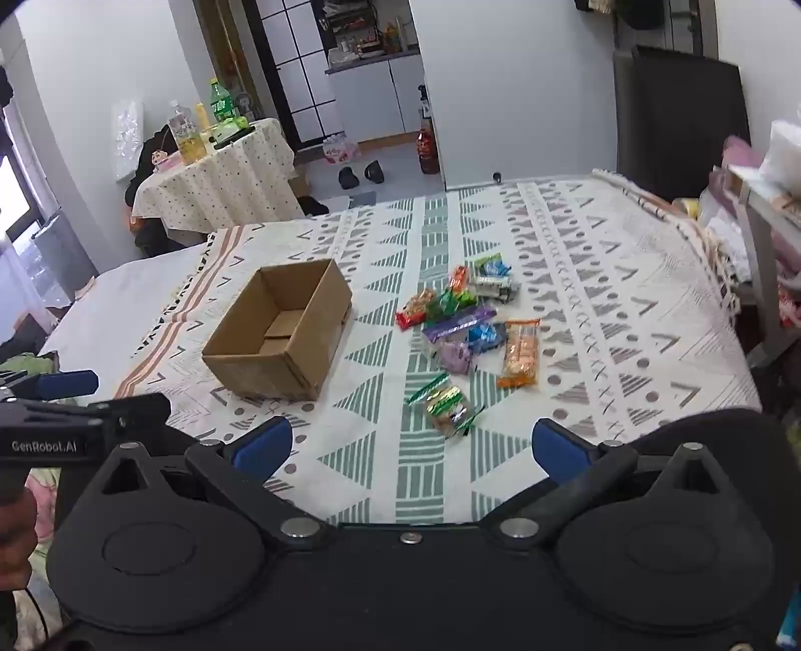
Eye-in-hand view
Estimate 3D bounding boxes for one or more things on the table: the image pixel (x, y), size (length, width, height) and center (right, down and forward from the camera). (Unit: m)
1. orange snack packet: [521, 363]; [0.103, 0.046, 0.025]; [0.154, 0.036, 0.460] m
2. purple snack packet: [455, 357]; [0.042, 0.030, 0.035]; [0.070, 0.046, 0.471] m
3. blue snack packet: [482, 337]; [0.056, 0.029, 0.036]; [0.114, 0.016, 0.486] m

